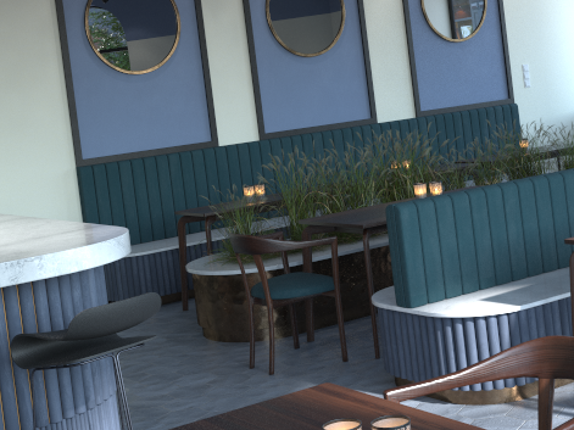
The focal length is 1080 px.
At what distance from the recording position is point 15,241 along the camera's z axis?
4191 millimetres

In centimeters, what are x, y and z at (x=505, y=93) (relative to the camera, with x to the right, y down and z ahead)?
(227, -126, 1112)

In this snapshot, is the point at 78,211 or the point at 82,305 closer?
the point at 82,305

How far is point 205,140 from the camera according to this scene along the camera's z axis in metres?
9.34

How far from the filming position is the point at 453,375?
301 cm

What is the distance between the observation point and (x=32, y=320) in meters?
3.90

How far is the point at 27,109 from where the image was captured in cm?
852

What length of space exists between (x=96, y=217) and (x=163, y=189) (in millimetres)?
630

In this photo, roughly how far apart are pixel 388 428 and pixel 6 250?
219 cm

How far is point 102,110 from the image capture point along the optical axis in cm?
885

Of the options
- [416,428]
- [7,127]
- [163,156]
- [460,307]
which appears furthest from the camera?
[163,156]

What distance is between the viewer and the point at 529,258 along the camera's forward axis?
5.57m

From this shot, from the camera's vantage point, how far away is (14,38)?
8442mm

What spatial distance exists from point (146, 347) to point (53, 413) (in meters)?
3.21

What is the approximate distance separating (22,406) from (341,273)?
11.5 feet

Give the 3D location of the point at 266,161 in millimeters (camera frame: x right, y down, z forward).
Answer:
(-183, -477, 9572)

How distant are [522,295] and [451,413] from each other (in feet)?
2.17

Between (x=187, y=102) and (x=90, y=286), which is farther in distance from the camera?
(x=187, y=102)

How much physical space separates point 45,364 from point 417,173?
16.4 feet

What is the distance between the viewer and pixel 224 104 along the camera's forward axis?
30.9 feet

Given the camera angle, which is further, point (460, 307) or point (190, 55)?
point (190, 55)

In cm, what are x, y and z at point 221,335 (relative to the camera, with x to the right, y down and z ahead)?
(-42, 77, 705)

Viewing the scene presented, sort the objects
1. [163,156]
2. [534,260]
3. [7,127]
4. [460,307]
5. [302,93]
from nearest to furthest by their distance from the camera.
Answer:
1. [460,307]
2. [534,260]
3. [7,127]
4. [163,156]
5. [302,93]
